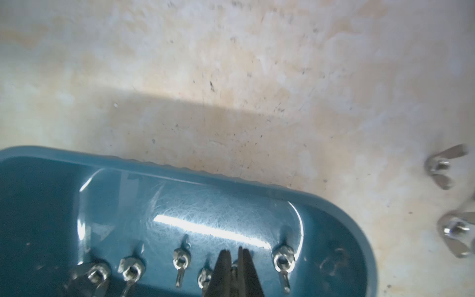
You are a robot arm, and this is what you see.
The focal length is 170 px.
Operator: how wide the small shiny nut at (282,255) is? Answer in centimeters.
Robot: 1.9
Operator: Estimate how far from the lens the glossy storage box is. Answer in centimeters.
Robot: 16.0
